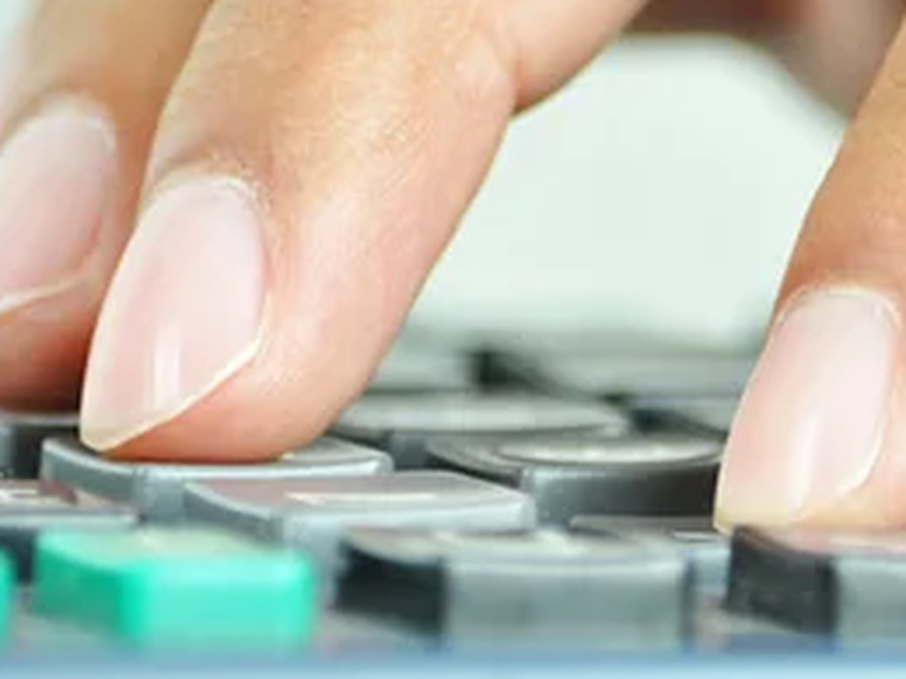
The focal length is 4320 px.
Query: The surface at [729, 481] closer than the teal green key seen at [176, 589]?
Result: No.
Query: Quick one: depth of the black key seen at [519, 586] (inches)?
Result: 6.8in.
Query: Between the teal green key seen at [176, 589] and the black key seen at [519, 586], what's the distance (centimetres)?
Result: 1.4cm.
